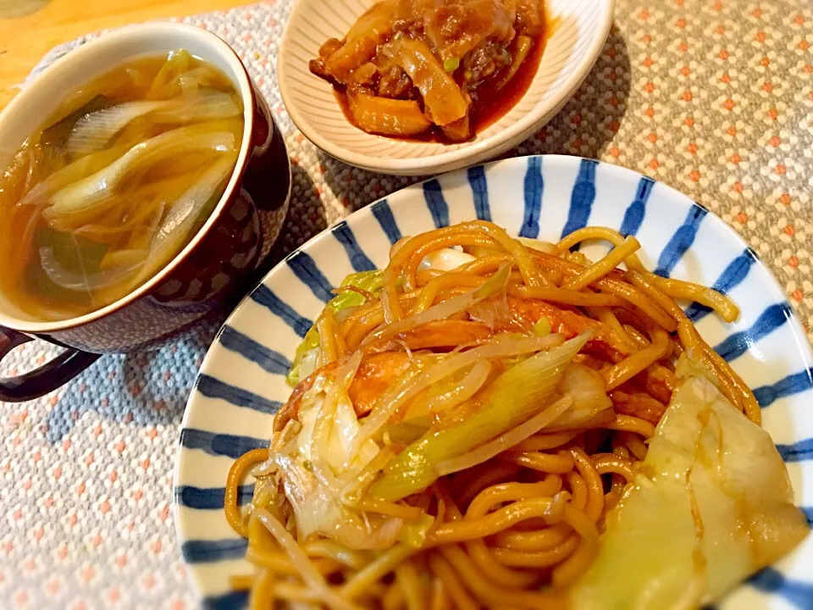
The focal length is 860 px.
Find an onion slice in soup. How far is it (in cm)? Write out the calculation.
Location: (133, 164)
Opposite edges: (45, 212), (229, 132)
Span in the image = √((229 − 45)² + (212 − 132)²) = 201 px
Actual span ≈ 7.6 cm
Depth = focal length × actual span ÷ span in the image = 860 × 7.6 ÷ 201 = 32.5 cm
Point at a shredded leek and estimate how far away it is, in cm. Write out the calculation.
Location: (482, 423)
Opposite edges: (377, 497), (589, 336)
Span in the image = √((589 − 377)² + (497 − 336)²) = 266 px
Actual span ≈ 8.0 cm
Depth = focal length × actual span ÷ span in the image = 860 × 8.0 ÷ 266 = 25.9 cm
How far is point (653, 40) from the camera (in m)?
0.373
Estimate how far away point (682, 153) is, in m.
0.345
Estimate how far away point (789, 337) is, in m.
0.273
